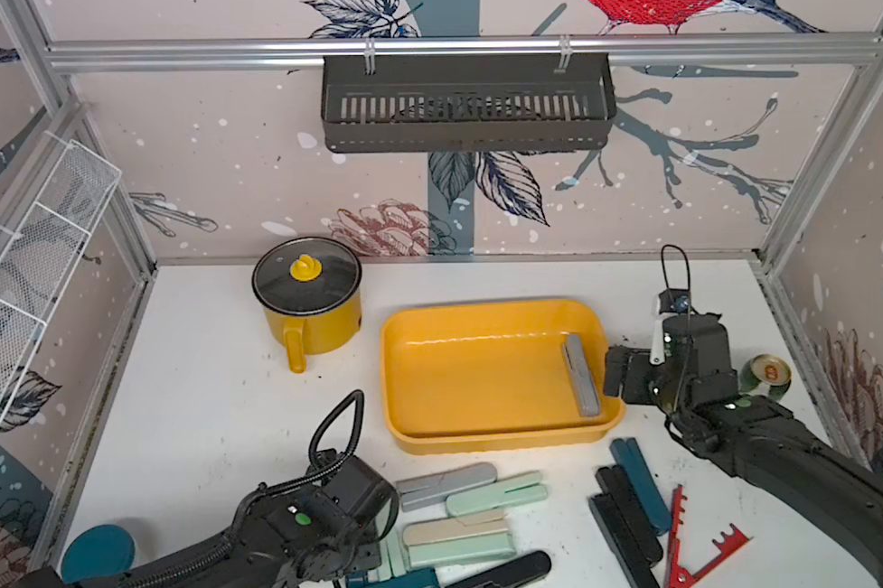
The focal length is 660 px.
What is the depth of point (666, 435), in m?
0.995
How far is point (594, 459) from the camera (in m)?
0.973
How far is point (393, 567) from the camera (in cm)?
85.0
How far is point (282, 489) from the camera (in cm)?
67.5
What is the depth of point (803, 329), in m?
1.184
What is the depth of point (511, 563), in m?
0.855
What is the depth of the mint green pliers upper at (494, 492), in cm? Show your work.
Real size ≈ 14.8 cm
Edge pixels: (443, 503), (546, 481)
Size in the image = √((546 − 443)² + (503 − 481)²) = 105 px
Distance from the camera = focal length × real size ÷ size in the image = 660 × 14.8 ÷ 105 = 93.0 cm
